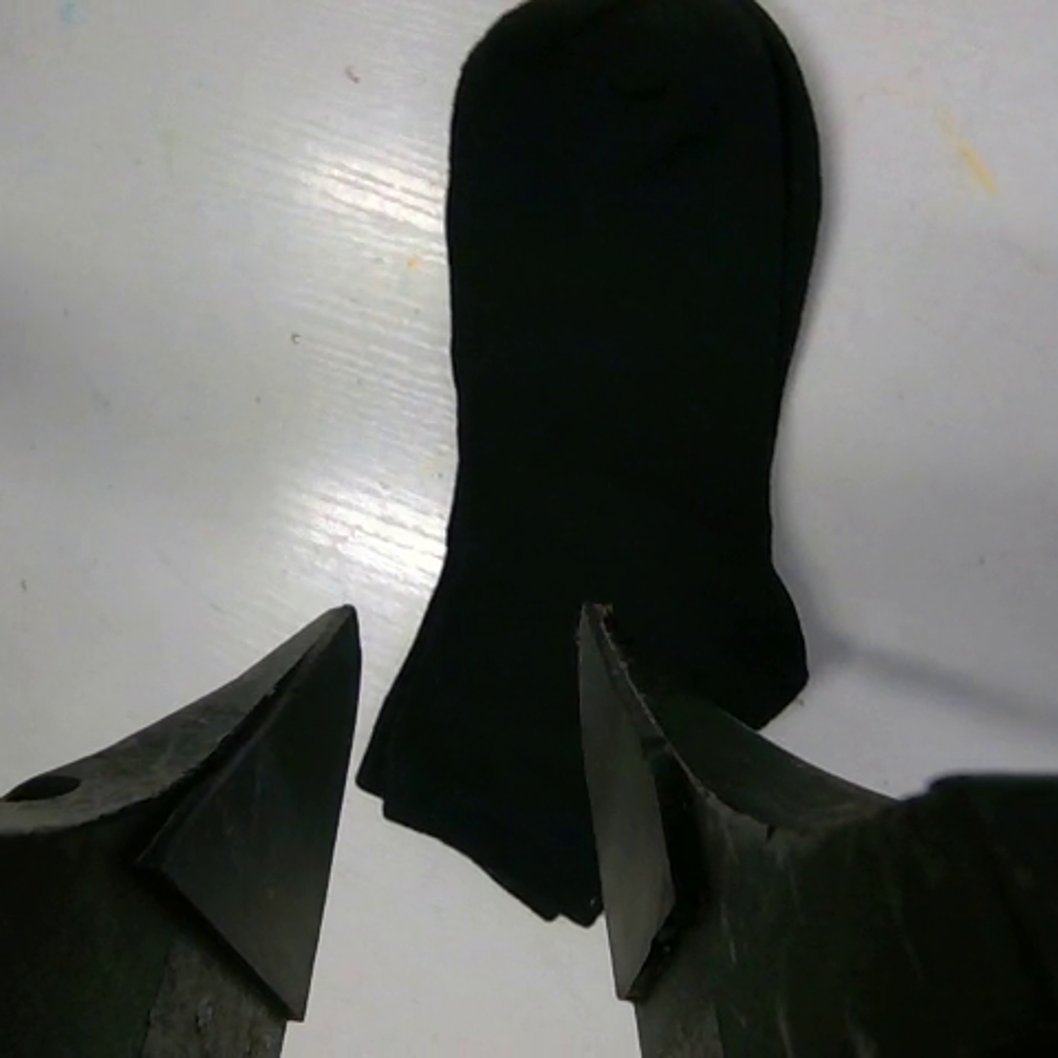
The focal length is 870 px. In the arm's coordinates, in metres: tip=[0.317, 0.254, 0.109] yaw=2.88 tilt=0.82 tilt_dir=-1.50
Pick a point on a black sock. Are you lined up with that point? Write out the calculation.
Black sock: at (638, 181)
Where the gripper would land, going straight down: (596, 555)
Gap right in the image ≈ 0.011 m
Gap up in the image ≈ 0.096 m
Image right, in the arm's axes = (cos(yaw), sin(yaw)) = (cos(2.88), sin(2.88)) = (-0.966, 0.259)
Image up, in the arm's axes = (-sin(yaw), cos(yaw)) = (-0.259, -0.966)
Move = gap right × image right + gap up × image up = 0.011 × (-0.966, 0.259) + 0.096 × (-0.259, -0.966) = (-0.035, -0.090) m
Goal = tip + move = (0.317, 0.254) + (-0.035, -0.090) = (0.282, 0.164) m
Length of the move = √((-0.035)² + (-0.090)²) = 0.097 m
Lined up (within 0.02 m)? 0.097 ≥ 0.02, so no
